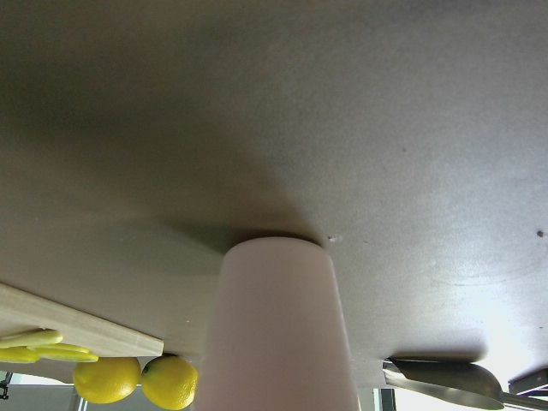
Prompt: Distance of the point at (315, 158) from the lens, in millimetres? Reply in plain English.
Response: Looking through the camera, the point at (315, 158) is about 138 millimetres away.

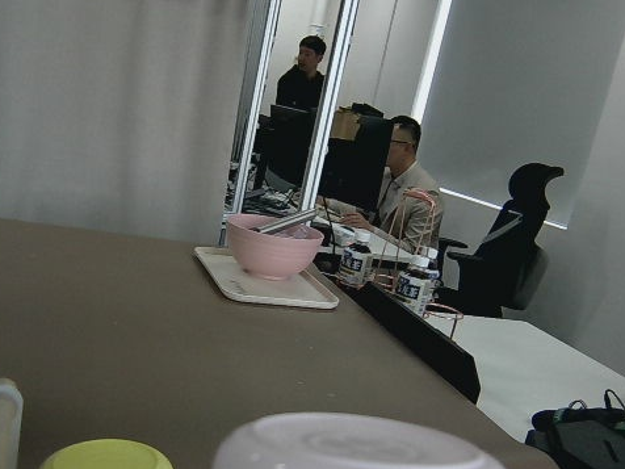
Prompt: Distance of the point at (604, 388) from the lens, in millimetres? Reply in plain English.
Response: Looking through the camera, the point at (604, 388) is about 1302 millimetres away.

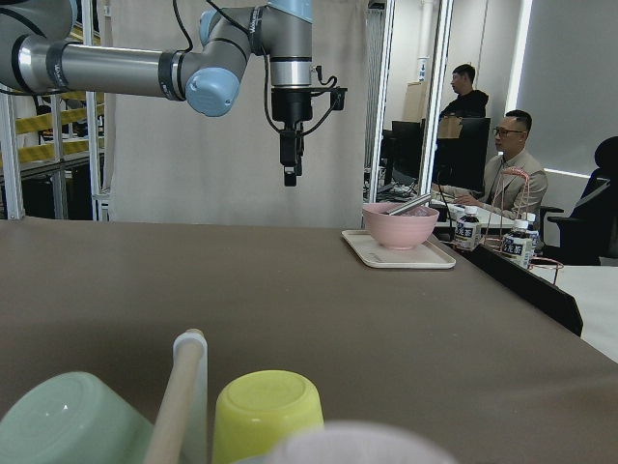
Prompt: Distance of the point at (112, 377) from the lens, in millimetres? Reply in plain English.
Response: Looking through the camera, the point at (112, 377) is about 533 millimetres away.

